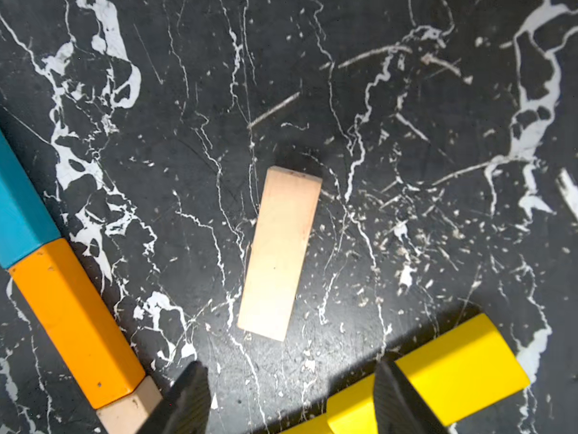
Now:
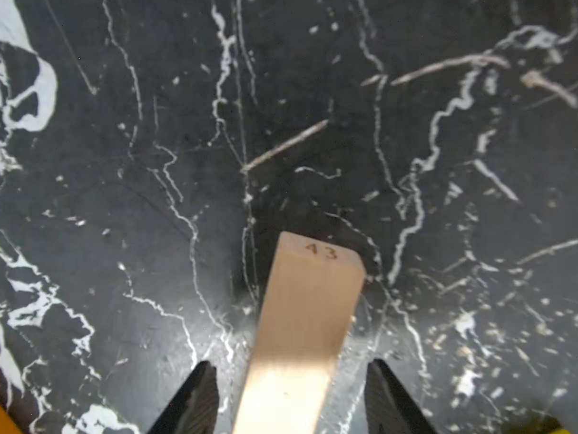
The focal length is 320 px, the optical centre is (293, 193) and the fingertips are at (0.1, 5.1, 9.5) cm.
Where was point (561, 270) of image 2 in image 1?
[465, 189]
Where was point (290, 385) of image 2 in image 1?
[277, 262]
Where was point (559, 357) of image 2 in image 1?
[472, 256]
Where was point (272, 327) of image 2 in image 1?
[265, 220]
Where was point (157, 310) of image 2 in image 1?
[196, 222]
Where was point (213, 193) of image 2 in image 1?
[231, 142]
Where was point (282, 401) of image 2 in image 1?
[272, 273]
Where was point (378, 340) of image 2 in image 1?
[341, 242]
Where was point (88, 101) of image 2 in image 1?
[158, 88]
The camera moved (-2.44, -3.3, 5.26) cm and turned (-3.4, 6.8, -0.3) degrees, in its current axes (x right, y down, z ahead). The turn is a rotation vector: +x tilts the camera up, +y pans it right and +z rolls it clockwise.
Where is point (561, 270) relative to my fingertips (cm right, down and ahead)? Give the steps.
In image 1: (465, 189)
Lens distortion: small
With the camera's turn undone = (465, 189) rotated by (3.4, -6.8, 0.3) degrees = (419, 171)
Disparity in x = 419 − 561 = -142 px
Pixels from centre = 419 − 293 = 126 px
Depth = (focal length × move right − pixels from centre × move ahead) ÷ disparity = (320 × (-2.44) − 126 × 5.26) ÷ (-142) = (-780.8 − 662.76) ÷ (-142) = -1443.56 ÷ (-142) = 10.2 cm
Right of the camera = (x − centre x) × depth ÷ focal length = (561 − 293) × 10.2 ÷ 320 = 8.5 cm
Down from the camera = (y − centre y) × depth ÷ focal length = (270 − 193) × 10.2 ÷ 320 = 2.5 cm
Offset = (right, down, depth) − fingertips = (8.5, 2.5, 10.2) − (0.1, 5.1, 9.5) = (8.4, -2.6, 0.7) cm
If I closed now, would that point be between the fingertips? no
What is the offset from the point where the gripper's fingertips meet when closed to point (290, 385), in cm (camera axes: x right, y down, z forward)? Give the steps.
In image 1: (277, 262)
Lens distortion: small
With the camera's turn undone = (277, 262) rotated by (3.4, -6.8, 0.3) degrees = (239, 243)
Disparity in y = 243 − 385 = -142 px
Pixels from centre = 243 − 193 = 50 px
Depth = (focal length × move down − pixels from centre × move ahead) ÷ disparity = (320 × (-3.3) − 50 × 5.26) ÷ (-142) = (-1056 − 263) ÷ (-142) = -1319 ÷ (-142) = 9.3 cm
Right of the camera ≈ -0.1 cm
Down from the camera ≈ 5.2 cm
Offset = (right, down, depth) − fingertips = (-0.1, 5.2, 9.3) − (0.1, 5.1, 9.5) = (-0.2, 0.1, -0.2) cm
If I closed now, would that point be between the fingertips? yes
